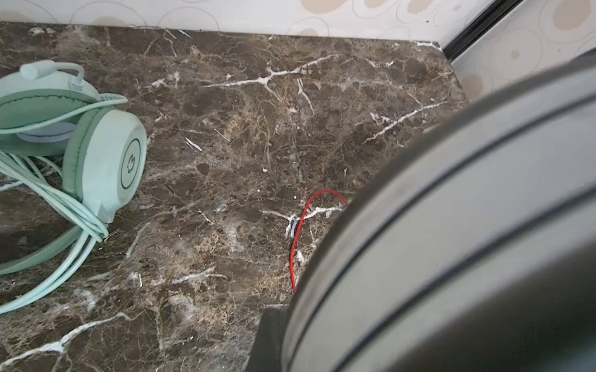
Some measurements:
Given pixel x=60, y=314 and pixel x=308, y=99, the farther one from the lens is pixel x=308, y=99.
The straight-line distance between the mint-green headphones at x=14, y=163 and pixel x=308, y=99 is 38.7 cm.
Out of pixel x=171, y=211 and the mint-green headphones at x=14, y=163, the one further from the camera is pixel x=171, y=211.
